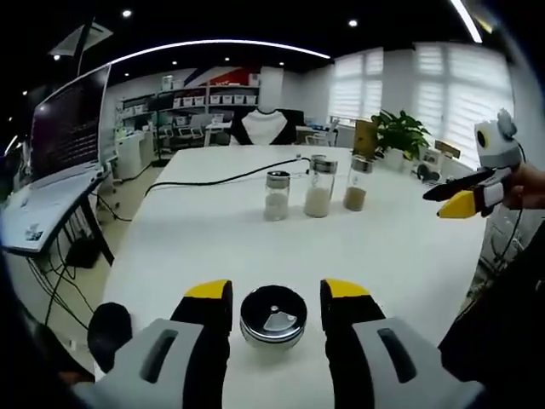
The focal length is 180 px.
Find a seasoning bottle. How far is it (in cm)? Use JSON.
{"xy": [322, 170], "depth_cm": 32.9}
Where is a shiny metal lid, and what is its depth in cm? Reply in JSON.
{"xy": [277, 178], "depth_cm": 31.7}
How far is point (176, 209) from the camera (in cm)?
35.7
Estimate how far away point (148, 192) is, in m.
0.418
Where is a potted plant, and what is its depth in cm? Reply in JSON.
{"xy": [400, 134], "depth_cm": 77.4}
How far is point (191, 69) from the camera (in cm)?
344.6
